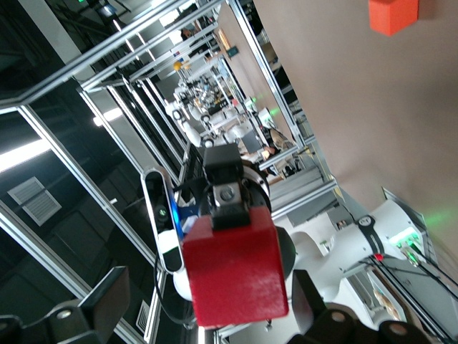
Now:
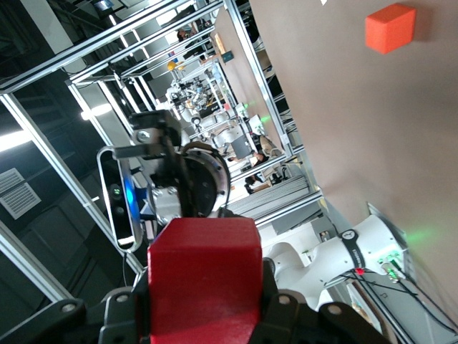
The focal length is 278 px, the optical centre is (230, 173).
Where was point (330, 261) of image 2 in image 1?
[348, 248]
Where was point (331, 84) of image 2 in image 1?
[338, 70]
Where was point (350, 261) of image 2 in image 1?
[368, 247]
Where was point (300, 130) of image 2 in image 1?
[310, 120]
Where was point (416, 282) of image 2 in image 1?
[438, 265]
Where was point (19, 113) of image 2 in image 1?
[37, 123]
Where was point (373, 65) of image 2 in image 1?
[379, 48]
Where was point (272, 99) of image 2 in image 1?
[280, 91]
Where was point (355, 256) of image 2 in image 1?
[373, 241]
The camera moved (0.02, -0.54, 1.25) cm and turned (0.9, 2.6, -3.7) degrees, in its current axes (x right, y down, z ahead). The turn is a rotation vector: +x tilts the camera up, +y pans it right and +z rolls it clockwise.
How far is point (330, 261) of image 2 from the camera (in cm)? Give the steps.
In image 1: (348, 248)
Lens distortion: small
Corrected for the turn = (348, 248) rotated by (-0.9, -2.6, 3.7) degrees = (329, 258)
Disparity in y = 258 - 261 = -3 px, too small to triangulate
Depth by eye ~ 86.1 cm
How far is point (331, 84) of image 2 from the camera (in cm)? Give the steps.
In image 1: (338, 70)
Lens distortion: small
Corrected for the turn = (338, 70) rotated by (-0.9, -2.6, 3.7) degrees = (329, 83)
Disparity in x = 329 - 331 = -2 px, too small to triangulate
Depth by eye ~ 81.1 cm
